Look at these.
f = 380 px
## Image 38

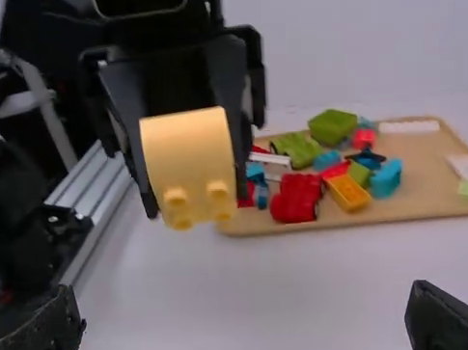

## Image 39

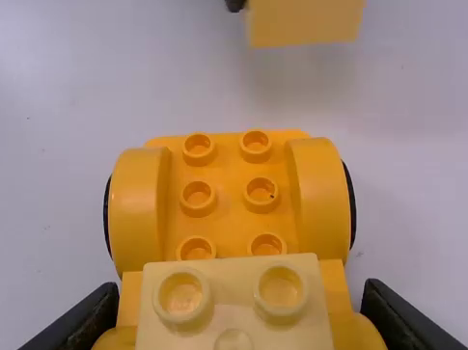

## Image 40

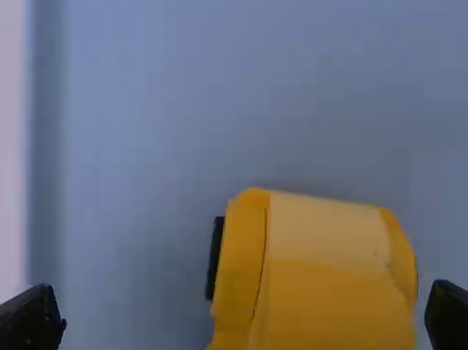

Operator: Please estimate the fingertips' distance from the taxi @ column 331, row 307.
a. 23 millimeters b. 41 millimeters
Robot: a
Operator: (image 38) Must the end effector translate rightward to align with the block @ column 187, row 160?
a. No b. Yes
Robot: a
